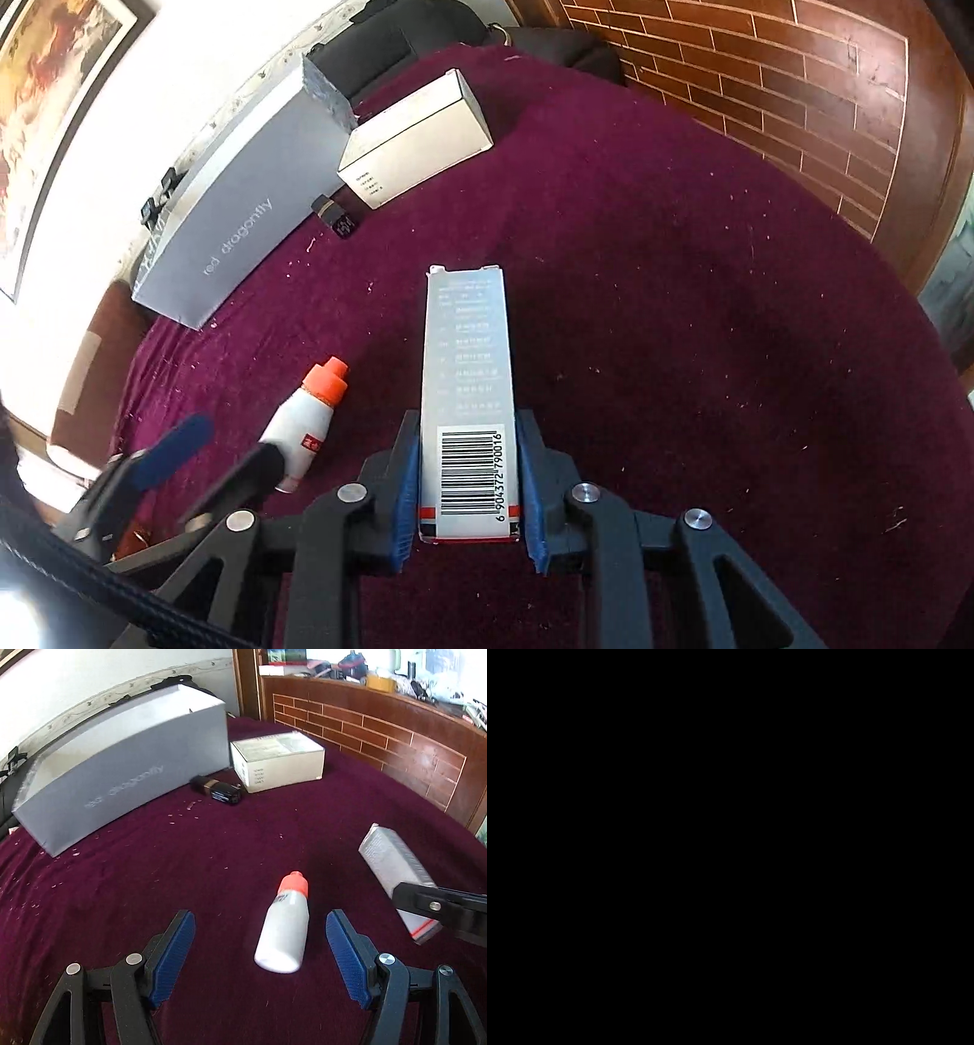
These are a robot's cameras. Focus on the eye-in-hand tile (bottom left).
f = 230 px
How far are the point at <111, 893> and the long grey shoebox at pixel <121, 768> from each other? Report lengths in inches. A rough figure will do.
5

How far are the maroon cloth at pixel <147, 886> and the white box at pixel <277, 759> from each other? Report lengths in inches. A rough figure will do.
7

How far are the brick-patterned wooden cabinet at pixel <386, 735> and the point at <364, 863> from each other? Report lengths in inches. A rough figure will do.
28

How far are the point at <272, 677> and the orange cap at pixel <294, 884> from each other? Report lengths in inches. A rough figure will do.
47

